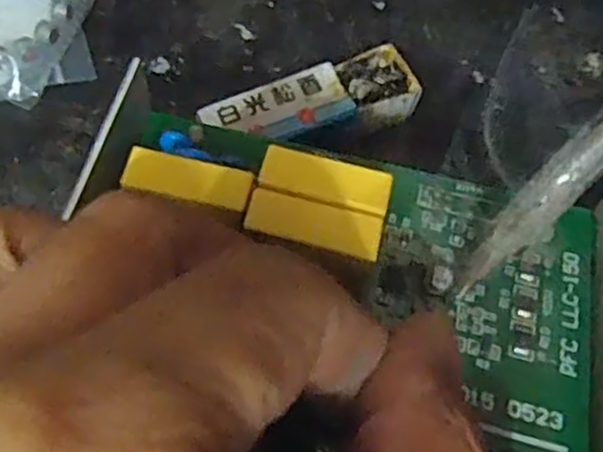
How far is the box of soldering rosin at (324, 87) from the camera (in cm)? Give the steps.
Edges: (198, 122), (405, 61)
Actual size ≈ 7.0 cm
Apparent size = √((405 − 198)² + (122 − 61)²) = 216 px
Focal length ≈ 710 px
Distance = focal length × actual size / apparent size = 710 × 7.0 / 216 = 23.0 cm
